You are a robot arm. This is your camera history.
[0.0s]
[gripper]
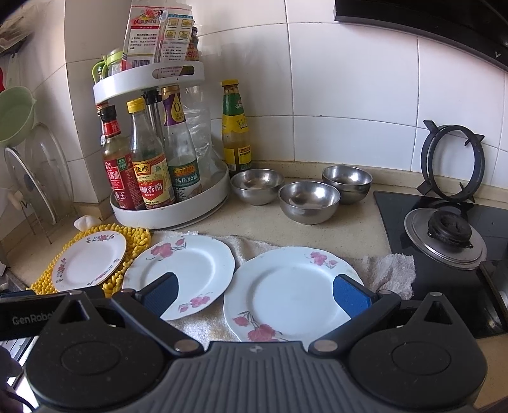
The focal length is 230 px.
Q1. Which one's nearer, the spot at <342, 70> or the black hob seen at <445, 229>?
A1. The black hob seen at <445, 229>.

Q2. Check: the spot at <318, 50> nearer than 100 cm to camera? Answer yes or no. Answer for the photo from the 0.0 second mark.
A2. Yes.

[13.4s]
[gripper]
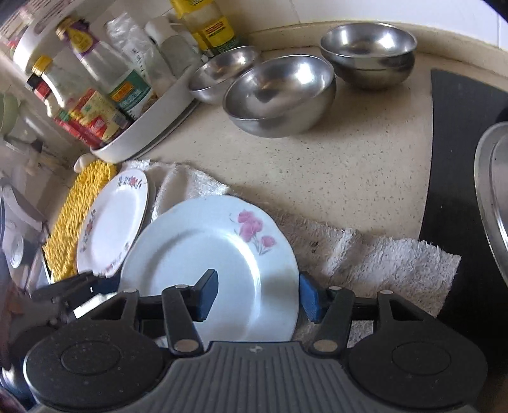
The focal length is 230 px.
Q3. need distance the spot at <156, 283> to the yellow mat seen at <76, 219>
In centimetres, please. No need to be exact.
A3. About 33 cm.

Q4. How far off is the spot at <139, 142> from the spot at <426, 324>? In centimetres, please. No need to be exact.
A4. About 40 cm.

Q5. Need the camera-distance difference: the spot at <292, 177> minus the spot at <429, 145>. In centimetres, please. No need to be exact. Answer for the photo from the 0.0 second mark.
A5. About 19 cm.

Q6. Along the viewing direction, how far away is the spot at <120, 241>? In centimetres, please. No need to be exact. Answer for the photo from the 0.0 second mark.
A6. About 39 cm.

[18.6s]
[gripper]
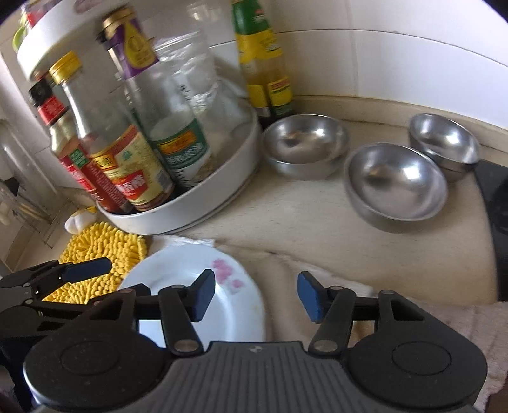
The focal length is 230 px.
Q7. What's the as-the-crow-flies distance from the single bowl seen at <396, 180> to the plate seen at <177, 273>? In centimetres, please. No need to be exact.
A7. About 27 cm.

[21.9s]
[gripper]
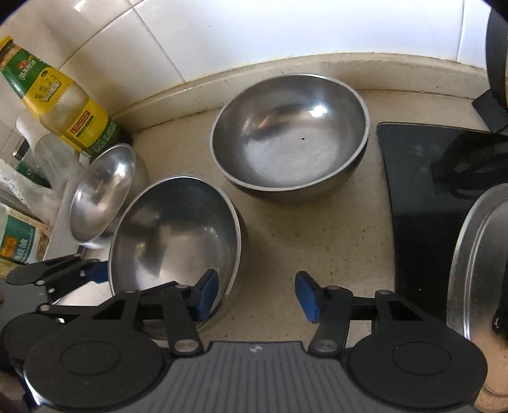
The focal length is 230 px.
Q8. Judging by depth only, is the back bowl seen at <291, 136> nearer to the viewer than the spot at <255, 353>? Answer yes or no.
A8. No.

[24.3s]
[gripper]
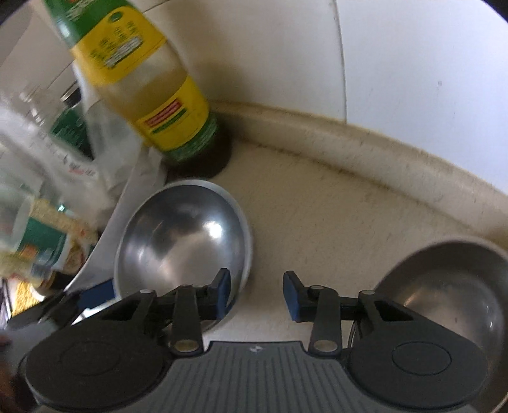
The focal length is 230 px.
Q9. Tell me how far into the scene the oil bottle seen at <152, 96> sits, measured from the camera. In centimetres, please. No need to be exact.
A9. About 14 cm.

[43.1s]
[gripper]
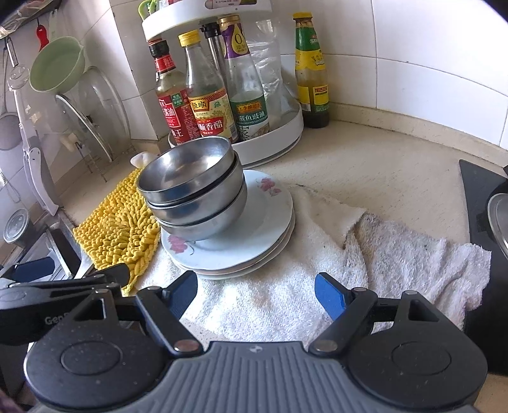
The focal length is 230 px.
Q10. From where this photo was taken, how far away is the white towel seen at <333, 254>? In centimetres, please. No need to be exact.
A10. About 25 cm.

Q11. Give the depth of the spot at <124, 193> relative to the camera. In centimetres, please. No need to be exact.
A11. About 43 cm.

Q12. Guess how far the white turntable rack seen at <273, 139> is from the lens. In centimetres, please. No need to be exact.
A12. About 40 cm.

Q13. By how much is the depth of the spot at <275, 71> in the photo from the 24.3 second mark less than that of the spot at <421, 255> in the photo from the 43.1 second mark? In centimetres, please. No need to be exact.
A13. 8 cm.

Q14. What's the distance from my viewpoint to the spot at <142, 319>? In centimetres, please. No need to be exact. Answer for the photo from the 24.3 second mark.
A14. About 7 cm.

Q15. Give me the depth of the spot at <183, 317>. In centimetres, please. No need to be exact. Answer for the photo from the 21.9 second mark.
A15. About 7 cm.

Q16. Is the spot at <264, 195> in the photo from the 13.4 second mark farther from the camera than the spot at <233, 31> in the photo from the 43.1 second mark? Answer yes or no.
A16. No.

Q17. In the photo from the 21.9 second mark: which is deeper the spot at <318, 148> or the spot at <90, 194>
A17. The spot at <90, 194>.

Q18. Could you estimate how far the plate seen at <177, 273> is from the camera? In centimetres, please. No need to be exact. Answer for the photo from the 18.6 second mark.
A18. About 24 cm.

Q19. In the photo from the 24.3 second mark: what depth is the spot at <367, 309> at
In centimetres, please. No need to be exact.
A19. About 7 cm.

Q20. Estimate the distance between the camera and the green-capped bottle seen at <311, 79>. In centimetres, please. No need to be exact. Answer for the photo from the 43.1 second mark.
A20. About 42 cm.

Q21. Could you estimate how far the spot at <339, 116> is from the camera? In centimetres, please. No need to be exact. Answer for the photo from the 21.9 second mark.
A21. About 16 cm.

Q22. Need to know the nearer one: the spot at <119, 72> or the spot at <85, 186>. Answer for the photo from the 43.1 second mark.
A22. The spot at <119, 72>.

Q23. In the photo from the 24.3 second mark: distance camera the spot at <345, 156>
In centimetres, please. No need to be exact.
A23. About 18 cm.

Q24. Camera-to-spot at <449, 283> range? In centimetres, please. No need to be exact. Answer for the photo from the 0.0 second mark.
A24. About 26 cm.

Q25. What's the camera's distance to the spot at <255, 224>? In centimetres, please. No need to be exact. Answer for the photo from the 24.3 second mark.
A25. About 20 cm.

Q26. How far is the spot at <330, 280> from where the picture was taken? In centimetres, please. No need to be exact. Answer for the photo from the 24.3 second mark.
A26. About 17 cm.

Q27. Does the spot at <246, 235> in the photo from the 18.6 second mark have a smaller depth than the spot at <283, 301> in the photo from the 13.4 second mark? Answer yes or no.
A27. No.

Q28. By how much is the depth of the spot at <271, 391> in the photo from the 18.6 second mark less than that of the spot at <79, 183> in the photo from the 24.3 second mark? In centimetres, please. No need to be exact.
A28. 13 cm.

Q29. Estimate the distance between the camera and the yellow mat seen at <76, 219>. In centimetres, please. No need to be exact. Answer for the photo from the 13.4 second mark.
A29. About 37 cm.

